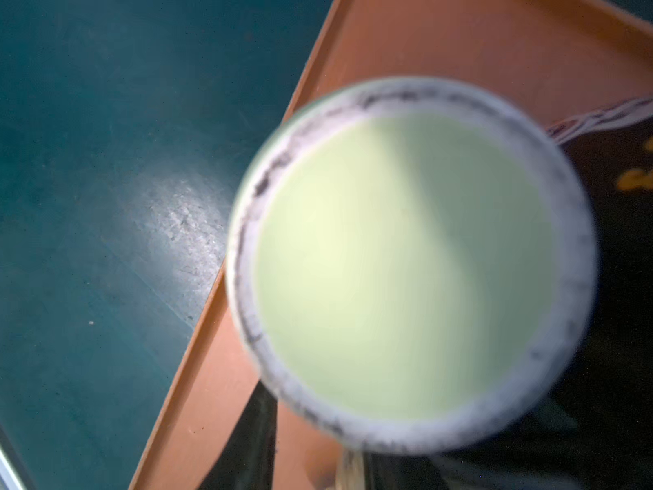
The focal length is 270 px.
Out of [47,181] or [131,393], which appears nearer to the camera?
[47,181]

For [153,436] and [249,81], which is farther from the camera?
[153,436]

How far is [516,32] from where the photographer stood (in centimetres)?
13.0

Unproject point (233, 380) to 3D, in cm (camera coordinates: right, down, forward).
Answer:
(-5.5, 7.4, 16.3)

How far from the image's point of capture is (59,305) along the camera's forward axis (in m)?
0.160

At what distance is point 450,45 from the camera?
13.1cm

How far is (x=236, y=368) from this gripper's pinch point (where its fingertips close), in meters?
0.081

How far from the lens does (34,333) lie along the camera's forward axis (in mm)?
163

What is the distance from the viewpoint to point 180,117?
5.50 inches

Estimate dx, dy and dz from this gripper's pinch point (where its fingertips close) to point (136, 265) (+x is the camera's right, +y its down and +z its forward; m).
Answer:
(-0.103, -0.032, 0.057)

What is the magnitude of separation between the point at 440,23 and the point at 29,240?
0.834 feet

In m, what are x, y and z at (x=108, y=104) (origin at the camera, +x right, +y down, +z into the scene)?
(-0.121, -0.073, 0.139)

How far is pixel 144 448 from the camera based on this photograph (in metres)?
0.176

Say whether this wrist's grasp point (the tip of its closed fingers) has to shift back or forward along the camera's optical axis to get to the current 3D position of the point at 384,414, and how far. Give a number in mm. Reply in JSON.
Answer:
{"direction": "back", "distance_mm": 33}

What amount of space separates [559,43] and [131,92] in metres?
0.216

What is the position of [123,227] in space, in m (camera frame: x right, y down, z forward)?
(-0.118, -0.010, 0.151)

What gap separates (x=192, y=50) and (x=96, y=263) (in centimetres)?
12.7

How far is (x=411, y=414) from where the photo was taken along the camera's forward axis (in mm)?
65

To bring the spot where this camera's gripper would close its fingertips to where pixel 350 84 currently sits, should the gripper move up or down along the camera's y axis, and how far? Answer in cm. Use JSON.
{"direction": "up", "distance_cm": 11.8}

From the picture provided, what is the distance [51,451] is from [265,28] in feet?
0.915

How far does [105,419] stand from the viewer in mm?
173

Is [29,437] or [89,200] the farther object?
[29,437]

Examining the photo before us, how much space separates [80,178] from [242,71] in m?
0.110

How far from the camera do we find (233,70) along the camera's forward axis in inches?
5.33

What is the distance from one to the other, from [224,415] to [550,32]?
0.830 feet
